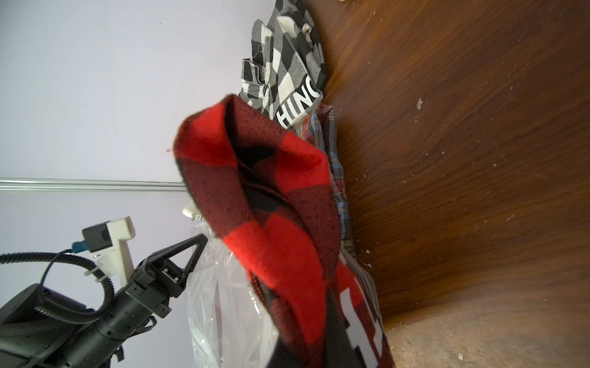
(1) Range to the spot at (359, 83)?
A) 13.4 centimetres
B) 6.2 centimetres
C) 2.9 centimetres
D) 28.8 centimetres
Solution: D)
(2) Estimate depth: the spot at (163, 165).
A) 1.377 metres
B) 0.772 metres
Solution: B)
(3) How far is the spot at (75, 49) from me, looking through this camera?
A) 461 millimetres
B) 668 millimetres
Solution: A)
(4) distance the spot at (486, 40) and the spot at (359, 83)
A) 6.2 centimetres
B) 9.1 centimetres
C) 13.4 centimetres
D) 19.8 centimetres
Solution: C)
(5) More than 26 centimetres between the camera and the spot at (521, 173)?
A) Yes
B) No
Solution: B)
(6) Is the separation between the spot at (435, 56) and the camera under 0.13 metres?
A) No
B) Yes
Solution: A)
